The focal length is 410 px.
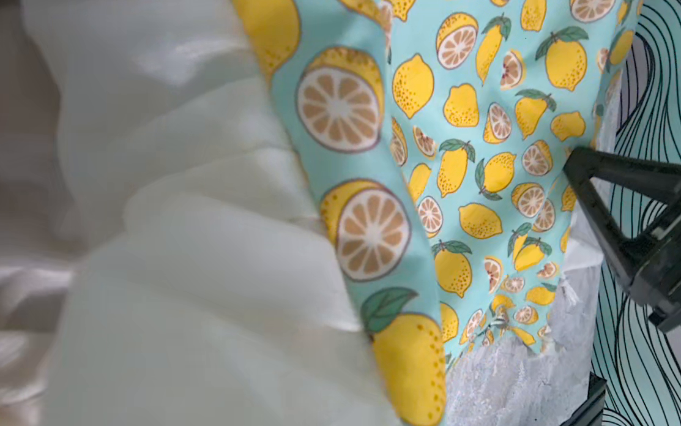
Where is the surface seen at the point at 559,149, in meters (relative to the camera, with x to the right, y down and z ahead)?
(0.135, -0.037, 0.235)

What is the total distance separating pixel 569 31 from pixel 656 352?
47.6 cm

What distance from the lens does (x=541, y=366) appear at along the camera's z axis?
39.7 cm

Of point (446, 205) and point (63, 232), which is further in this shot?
point (446, 205)

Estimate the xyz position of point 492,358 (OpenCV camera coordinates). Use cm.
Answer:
(13.5, 12.1, 33.8)

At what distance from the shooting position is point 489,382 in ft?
1.11

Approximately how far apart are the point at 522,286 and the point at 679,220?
0.378 ft

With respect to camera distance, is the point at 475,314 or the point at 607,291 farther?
the point at 607,291

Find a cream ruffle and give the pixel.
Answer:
(189,259)

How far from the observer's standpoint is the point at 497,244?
22.9cm

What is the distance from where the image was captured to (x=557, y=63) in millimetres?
220

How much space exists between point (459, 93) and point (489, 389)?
0.852 ft

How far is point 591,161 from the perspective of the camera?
22.6 centimetres

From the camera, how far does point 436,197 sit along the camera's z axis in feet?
0.67

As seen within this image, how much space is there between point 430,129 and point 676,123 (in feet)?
1.42

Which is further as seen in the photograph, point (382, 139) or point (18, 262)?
point (18, 262)

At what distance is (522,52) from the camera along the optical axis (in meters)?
0.21

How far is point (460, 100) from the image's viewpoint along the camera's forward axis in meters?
0.20
